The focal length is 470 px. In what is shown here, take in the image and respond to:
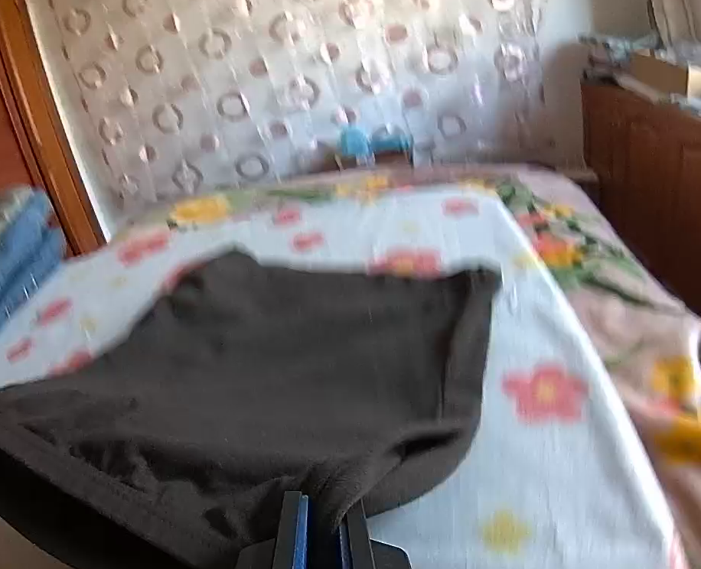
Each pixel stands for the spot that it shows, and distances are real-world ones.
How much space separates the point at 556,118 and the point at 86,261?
2.055 metres

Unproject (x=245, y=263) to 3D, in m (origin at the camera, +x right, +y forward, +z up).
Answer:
(-0.074, 0.343, 0.016)

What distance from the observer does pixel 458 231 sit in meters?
0.377

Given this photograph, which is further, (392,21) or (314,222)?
(392,21)

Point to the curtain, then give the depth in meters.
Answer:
(294, 42), 1.893 meters

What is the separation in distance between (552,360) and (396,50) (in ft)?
6.467

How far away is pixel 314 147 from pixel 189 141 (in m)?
0.576

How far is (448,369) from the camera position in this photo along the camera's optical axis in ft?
0.738

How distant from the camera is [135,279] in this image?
1.334 ft

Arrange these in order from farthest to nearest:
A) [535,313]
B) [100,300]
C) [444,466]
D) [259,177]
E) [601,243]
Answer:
1. [259,177]
2. [601,243]
3. [100,300]
4. [535,313]
5. [444,466]

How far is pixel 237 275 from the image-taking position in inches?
12.78

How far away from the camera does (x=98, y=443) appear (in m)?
0.152

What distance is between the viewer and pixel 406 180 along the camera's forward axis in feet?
4.842

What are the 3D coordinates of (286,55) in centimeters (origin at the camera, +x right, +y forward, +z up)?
(-25.3, 192.2, 99.9)

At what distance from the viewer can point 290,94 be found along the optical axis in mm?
2008

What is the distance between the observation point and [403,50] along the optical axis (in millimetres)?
1895

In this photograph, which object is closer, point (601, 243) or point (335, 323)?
point (335, 323)

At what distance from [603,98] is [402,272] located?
189.6 centimetres
